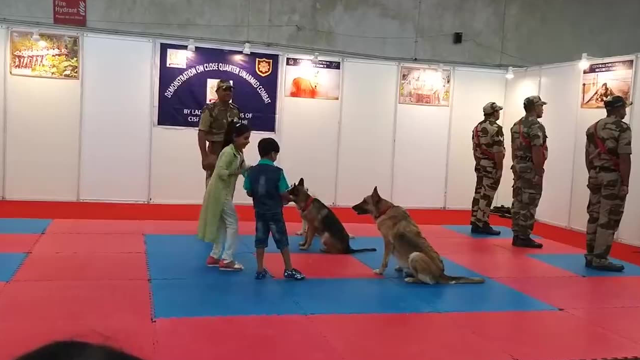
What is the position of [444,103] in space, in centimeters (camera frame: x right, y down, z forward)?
(308, -190, 1369)

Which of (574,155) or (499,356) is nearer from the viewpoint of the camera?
(499,356)

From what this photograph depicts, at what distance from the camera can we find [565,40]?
47.4ft

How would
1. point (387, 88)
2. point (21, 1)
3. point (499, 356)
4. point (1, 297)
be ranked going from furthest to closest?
1. point (387, 88)
2. point (21, 1)
3. point (1, 297)
4. point (499, 356)

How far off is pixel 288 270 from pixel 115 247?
8.86 ft

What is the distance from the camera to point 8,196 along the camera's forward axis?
11461mm

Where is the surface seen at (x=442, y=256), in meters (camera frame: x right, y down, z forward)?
(1.85, 1.14, 8.29)

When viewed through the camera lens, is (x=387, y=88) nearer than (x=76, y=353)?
No

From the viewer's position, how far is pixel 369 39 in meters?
13.3

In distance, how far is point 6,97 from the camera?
37.0ft

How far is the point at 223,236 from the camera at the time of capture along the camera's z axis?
6794 millimetres

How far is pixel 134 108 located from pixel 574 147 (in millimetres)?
9363

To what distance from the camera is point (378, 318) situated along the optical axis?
17.1 ft

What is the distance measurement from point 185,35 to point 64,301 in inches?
321

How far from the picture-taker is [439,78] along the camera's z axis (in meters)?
13.6

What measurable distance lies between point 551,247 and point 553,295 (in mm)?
3236

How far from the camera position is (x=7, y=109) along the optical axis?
11.3m

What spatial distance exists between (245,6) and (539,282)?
28.8 feet

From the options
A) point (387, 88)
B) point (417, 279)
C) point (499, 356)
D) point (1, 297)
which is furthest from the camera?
point (387, 88)

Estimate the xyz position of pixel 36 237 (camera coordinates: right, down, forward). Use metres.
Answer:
(-4.10, 0.83, 7.95)

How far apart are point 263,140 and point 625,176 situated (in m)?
4.89

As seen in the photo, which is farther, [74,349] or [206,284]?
[206,284]

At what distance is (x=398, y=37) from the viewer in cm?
1345
